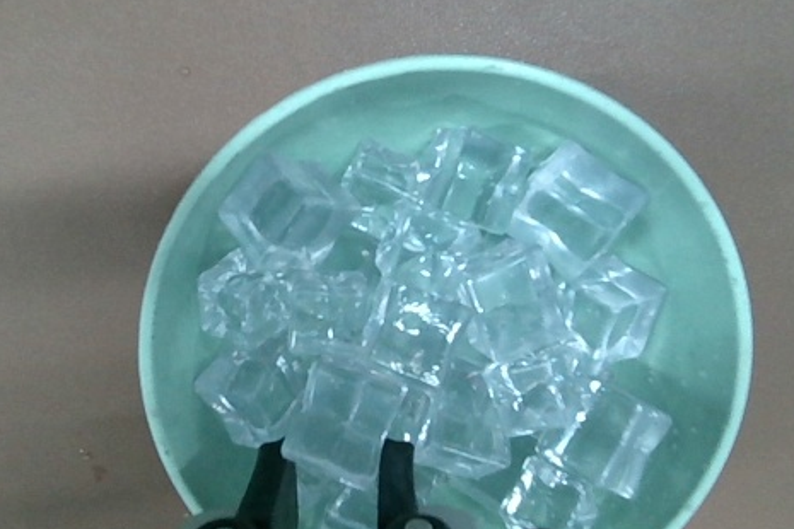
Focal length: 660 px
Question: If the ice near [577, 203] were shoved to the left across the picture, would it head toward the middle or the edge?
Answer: the middle

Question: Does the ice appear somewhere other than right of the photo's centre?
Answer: no

